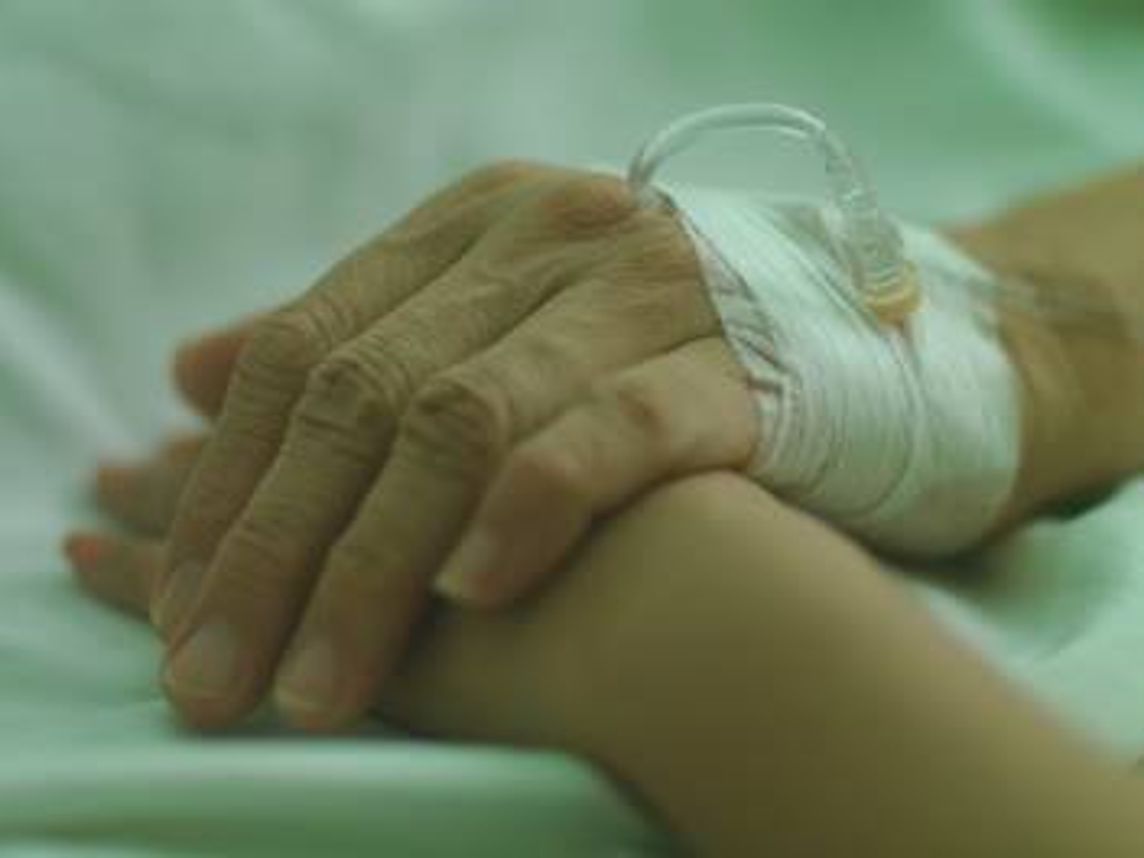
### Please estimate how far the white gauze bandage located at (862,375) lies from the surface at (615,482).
6.0cm

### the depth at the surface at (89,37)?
39.1cm

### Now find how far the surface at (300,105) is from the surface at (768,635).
22.7cm

